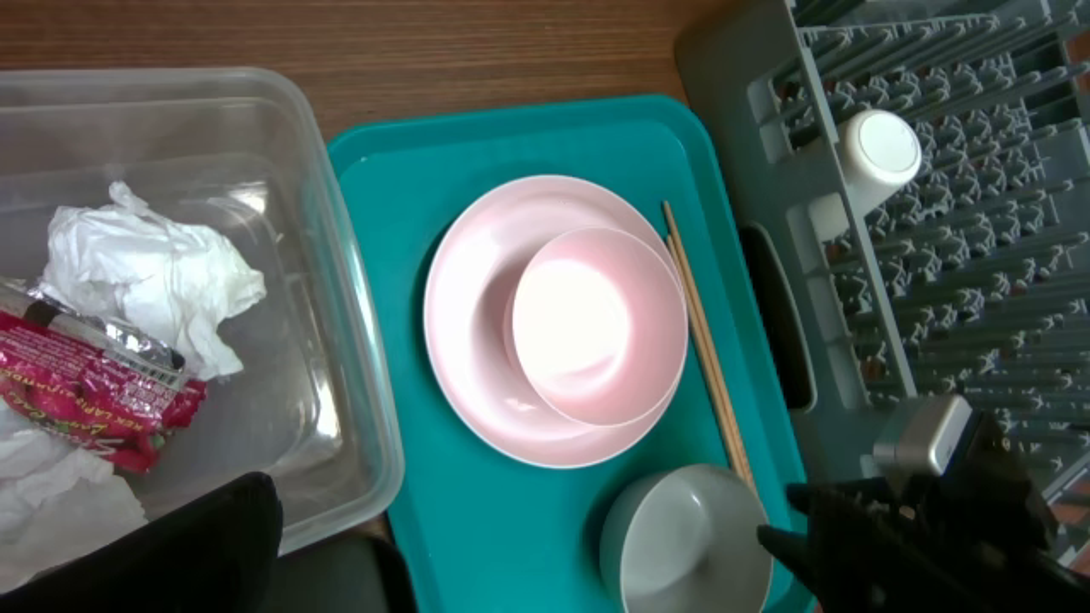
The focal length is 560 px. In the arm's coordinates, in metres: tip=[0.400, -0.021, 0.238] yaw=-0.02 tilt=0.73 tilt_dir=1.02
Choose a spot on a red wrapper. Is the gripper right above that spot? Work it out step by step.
Red wrapper: at (94, 401)
Where the gripper would land: (396, 439)
Error right in the picture ≈ -0.115 m
Error up in the picture ≈ 0.014 m
Picture right, in the arm's axes = (cos(yaw), sin(yaw)) = (cos(-0.02), sin(-0.02)) = (1.000, -0.020)
Picture up, in the arm's axes = (-sin(yaw), cos(yaw)) = (0.020, 1.000)
Move = error right · picture right + error up · picture up = -0.115 · (1.000, -0.020) + 0.014 · (0.020, 1.000) = (-0.115, 0.016) m
Target = tip + move = (0.400, -0.021) + (-0.115, 0.016) = (0.285, -0.005) m
Length of the move = √((-0.115)² + 0.016²) = 0.116 m
Lined up (within 0.02 m)? 0.116 ≥ 0.02, so no
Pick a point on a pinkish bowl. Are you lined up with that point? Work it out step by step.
Pinkish bowl: at (596, 324)
Where the gripper would land: (396, 439)
Error right in the picture ≈ 0.145 m
Error up in the picture ≈ 0.066 m
Picture right, in the arm's axes = (cos(yaw), sin(yaw)) = (cos(-0.02), sin(-0.02)) = (1.000, -0.020)
Picture up, in the arm's axes = (-sin(yaw), cos(yaw)) = (0.020, 1.000)
Move = error right · picture right + error up · picture up = 0.145 · (1.000, -0.020) + 0.066 · (0.020, 1.000) = (0.146, 0.063) m
Target = tip + move = (0.400, -0.021) + (0.146, 0.063) = (0.546, 0.042) m
Length of the move = √(0.146² + 0.063²) = 0.159 m
Lined up (within 0.02 m)? 0.159 ≥ 0.02, so no
